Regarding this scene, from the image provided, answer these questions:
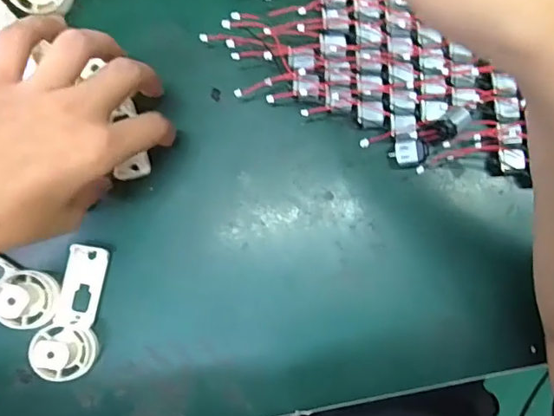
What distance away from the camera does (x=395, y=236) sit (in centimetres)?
36.5

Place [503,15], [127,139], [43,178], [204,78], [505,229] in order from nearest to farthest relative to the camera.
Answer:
[503,15] → [43,178] → [127,139] → [505,229] → [204,78]

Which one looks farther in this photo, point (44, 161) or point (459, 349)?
point (459, 349)

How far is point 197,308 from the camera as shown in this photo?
38.1cm

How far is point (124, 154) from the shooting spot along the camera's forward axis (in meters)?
0.312

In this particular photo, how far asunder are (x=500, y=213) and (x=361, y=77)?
148 mm

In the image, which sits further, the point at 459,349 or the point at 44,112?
the point at 459,349

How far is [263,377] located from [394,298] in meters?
0.114

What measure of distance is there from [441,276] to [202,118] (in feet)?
0.714

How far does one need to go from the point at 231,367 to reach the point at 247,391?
0.021 m

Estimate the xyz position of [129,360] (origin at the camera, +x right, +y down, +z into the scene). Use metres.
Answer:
(-0.103, 0.112, 0.375)

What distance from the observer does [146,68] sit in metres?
0.335

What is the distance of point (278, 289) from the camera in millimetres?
375

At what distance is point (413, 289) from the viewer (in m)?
0.360

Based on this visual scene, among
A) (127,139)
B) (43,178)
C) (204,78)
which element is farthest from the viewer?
(204,78)

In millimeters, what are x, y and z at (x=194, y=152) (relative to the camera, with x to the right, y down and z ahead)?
(-58, -40, 388)

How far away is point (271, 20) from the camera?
1.249ft

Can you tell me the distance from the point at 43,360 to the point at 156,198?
0.131 metres

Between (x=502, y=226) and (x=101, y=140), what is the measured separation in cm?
27.6

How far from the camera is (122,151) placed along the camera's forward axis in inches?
12.22

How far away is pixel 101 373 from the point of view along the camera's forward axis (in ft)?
1.233

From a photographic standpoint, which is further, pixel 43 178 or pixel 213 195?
pixel 213 195

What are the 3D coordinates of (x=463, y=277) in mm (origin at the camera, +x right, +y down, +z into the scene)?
(145, 54, 359)
